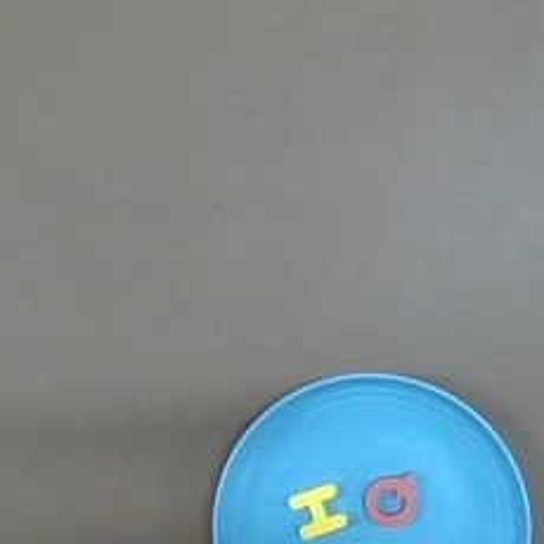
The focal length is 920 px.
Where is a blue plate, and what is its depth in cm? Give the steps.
Location: (374, 528)
Endpoints: (214, 528), (530, 528)
Size in the image = 530 - 214 = 316 px
Real size ≈ 19.7 cm
Distance = focal length * real size / size in the image = 920 * 19.7 / 316 = 57.4 cm
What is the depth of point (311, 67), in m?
0.559
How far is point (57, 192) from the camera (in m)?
0.571
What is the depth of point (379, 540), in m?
0.586
